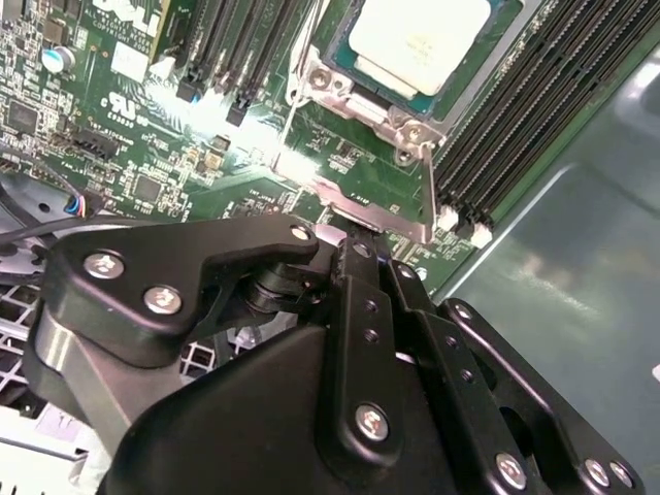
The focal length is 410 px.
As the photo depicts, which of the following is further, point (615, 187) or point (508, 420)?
point (615, 187)

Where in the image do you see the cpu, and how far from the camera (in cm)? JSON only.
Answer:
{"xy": [418, 39], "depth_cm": 15.7}

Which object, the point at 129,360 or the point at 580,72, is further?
the point at 580,72

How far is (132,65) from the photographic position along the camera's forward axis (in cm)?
16.9

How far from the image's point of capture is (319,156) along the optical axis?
19.1 centimetres

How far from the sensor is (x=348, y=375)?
7.2 cm

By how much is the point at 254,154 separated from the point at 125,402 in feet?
0.469

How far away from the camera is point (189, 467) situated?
5.3 cm

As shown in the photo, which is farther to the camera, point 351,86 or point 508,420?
point 351,86

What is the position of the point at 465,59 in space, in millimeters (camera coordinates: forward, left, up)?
(167, -56, 76)

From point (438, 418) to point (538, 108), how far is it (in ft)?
0.497

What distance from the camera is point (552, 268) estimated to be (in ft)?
0.560

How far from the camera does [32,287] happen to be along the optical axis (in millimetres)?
225

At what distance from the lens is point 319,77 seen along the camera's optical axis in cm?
16.7

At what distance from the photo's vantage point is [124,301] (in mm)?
67

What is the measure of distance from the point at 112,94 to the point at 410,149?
0.439ft

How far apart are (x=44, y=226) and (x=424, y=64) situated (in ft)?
0.613

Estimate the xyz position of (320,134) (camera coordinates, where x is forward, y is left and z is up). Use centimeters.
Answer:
(18.6, 0.4, 5.0)
